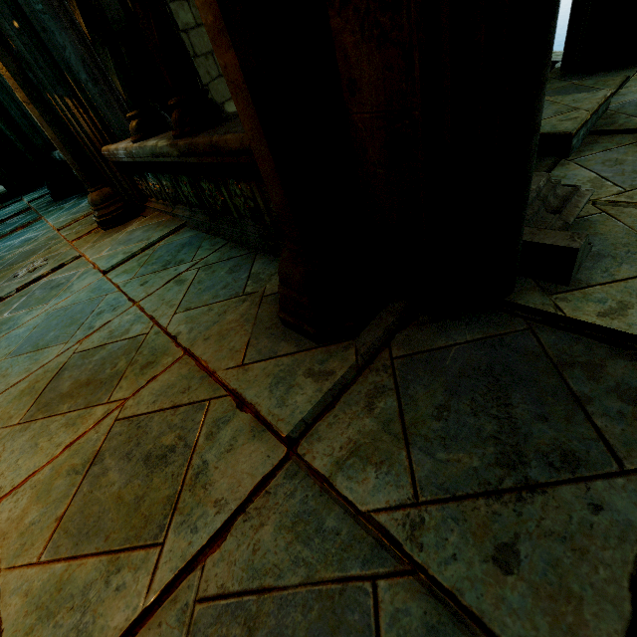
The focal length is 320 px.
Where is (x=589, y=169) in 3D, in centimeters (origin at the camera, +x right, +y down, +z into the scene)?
(160, -88, 187)

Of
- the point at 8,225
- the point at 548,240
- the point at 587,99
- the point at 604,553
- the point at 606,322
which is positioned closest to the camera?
the point at 604,553

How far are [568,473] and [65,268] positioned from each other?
4.34 m

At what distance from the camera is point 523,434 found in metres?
1.00

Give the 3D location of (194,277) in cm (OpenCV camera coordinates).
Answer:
(-94, -31, 241)

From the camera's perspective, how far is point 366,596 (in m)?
0.84

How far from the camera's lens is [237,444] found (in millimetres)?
1255

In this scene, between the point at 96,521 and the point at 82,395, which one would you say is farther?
the point at 82,395

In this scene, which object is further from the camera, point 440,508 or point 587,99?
point 587,99

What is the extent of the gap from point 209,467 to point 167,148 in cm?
228

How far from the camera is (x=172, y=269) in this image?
262 centimetres

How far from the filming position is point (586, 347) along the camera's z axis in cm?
114

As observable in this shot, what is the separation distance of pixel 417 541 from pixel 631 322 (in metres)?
1.05

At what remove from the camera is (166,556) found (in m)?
1.03

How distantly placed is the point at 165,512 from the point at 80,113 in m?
4.20

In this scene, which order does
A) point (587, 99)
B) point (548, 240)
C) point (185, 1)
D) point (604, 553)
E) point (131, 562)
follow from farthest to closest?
point (185, 1)
point (587, 99)
point (548, 240)
point (131, 562)
point (604, 553)

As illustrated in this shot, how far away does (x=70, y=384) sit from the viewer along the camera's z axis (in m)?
1.85

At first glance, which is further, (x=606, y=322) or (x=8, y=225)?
(x=8, y=225)

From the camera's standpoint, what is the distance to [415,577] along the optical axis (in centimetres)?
84

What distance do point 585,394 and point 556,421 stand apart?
5.7 inches

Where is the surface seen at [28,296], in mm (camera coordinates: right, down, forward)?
(-2825, -218, 3102)

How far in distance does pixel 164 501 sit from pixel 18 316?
2.74 m

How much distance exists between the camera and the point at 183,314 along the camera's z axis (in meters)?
2.07
